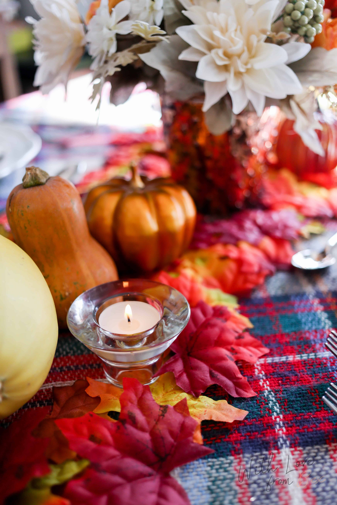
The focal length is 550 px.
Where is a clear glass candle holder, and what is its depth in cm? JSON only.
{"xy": [135, 344], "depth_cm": 32.8}
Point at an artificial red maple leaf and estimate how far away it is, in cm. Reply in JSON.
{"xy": [212, 353], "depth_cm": 34.6}
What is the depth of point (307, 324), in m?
0.389
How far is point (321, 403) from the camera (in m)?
0.323
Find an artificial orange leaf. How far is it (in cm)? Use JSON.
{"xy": [168, 398], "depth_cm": 32.6}
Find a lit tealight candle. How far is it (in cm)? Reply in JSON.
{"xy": [129, 317], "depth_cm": 34.0}
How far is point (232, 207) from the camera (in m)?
0.537
